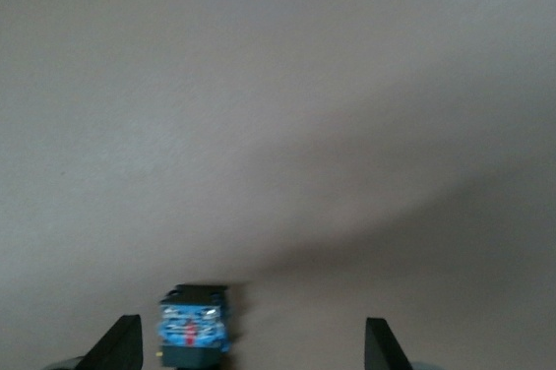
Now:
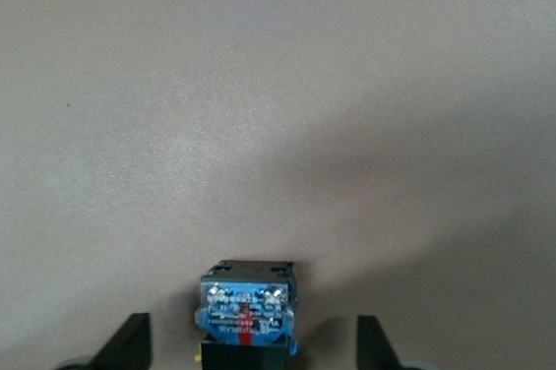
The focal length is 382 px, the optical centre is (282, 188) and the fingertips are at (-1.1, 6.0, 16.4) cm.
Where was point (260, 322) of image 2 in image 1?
[200, 331]
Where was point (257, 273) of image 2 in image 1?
[199, 297]
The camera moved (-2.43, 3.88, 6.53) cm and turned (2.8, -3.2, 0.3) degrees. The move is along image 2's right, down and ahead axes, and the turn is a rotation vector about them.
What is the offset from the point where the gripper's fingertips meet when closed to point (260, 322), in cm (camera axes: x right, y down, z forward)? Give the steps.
Match in image 1: (200, 331)
Lens distortion: small
With the camera's turn undone = (200, 331) rotated by (-2.8, 3.2, -0.3) degrees = (221, 351)
Parallax in x = 221 − 260 = -39 px
Pixels from centre = 221 − 282 = -61 px
Depth = (focal length × move right − pixels from centre × move ahead) ÷ parallax = (382 × (-2.43) − (-61) × 6.53) ÷ (-39) = (-928.26 − (-398.33)) ÷ (-39) = -529.93 ÷ (-39) = 13.6 cm
Right of the camera = (x − centre x) × depth ÷ focal length = (260 − 282) × 13.6 ÷ 382 = -0.8 cm
Down from the camera = (y − centre y) × depth ÷ focal length = (322 − 188) × 13.6 ÷ 382 = 4.8 cm
Offset = (right, down, depth) − fingertips = (-0.8, 4.8, 13.6) − (-1.1, 6.0, 16.4) = (0.3, -1.2, -2.8) cm
Between the fingers? maybe
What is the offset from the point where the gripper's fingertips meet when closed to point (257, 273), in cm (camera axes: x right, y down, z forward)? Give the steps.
Match in image 1: (199, 297)
Lens distortion: small
With the camera's turn undone = (199, 297) rotated by (-2.8, 3.2, -0.3) degrees = (221, 317)
Parallax in y = 317 − 273 = 44 px
Pixels from centre = 317 − 188 = 129 px
Depth = (focal length × move down − pixels from centre × move ahead) ÷ parallax = (382 × 3.88 − 129 × 6.53) ÷ 44 = (1482.16 − 842.37) ÷ 44 = 639.79 ÷ 44 = 14.5 cm
Right of the camera = (x − centre x) × depth ÷ focal length = (257 − 282) × 14.5 ÷ 382 = -0.9 cm
Down from the camera = (y − centre y) × depth ÷ focal length = (273 − 188) × 14.5 ÷ 382 = 3.2 cm
Offset = (right, down, depth) − fingertips = (-0.9, 3.2, 14.5) − (-1.1, 6.0, 16.4) = (0.2, -2.8, -1.9) cm
Between the fingers? no
